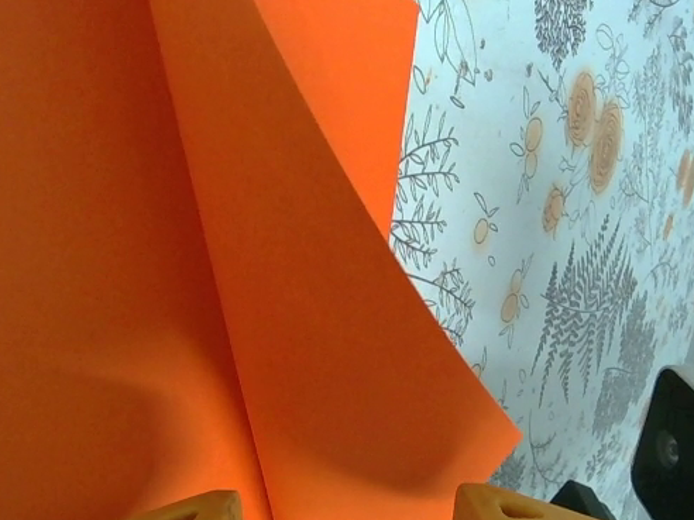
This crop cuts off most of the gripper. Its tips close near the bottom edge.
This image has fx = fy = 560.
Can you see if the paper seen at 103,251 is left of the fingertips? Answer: Yes
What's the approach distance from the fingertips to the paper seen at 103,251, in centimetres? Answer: 0.7 centimetres
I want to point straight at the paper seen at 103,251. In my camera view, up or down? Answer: Up
